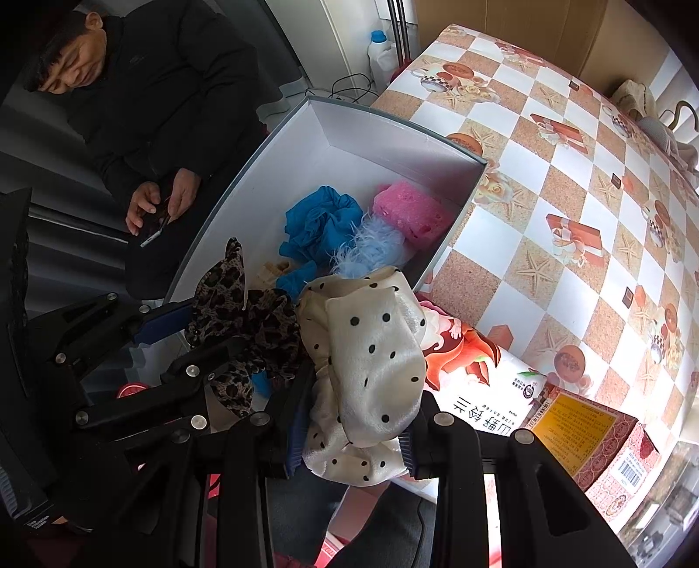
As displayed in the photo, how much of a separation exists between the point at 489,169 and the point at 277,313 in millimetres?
305

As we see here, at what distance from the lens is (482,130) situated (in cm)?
28.0

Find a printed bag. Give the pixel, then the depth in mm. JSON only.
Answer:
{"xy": [476, 367], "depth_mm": 201}

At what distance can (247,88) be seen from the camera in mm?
382

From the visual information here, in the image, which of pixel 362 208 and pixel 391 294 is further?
pixel 362 208

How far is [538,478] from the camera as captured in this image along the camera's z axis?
0.163 feet

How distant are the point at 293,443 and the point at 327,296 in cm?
5.8

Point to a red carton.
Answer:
(599, 446)

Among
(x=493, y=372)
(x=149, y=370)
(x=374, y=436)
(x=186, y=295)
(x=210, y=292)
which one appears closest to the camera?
(x=374, y=436)

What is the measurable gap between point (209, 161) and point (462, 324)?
0.500 meters

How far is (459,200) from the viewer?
0.269 m

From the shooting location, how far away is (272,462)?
6.4 centimetres

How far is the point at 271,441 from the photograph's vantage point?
72mm

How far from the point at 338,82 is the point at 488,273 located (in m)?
1.096

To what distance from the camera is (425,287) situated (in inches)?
11.10

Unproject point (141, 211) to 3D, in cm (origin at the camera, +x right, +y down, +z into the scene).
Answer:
(-44.9, -18.6, 42.2)

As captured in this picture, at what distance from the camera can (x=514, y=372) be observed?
0.195m

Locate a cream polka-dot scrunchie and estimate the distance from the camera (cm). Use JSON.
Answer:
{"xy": [371, 345], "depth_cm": 8.8}

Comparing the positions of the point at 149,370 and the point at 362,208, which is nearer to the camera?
the point at 362,208

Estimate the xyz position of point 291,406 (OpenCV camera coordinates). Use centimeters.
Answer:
(-2.1, 3.6, 8.4)
